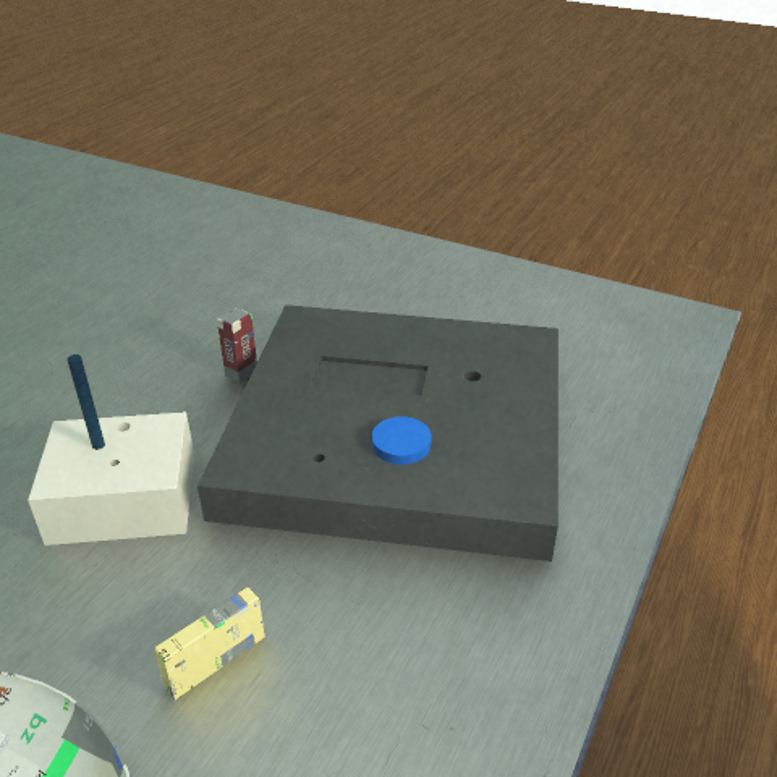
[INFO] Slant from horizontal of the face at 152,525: 90 deg
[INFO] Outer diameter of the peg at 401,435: 38 mm
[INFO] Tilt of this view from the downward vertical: 52 deg
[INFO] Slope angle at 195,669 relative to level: 90 deg
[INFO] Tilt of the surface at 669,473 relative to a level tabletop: 0 deg
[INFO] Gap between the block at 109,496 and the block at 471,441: 10 mm
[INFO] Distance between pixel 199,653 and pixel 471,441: 214 mm
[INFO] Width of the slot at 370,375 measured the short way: 35 mm
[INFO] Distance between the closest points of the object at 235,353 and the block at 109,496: 84 mm
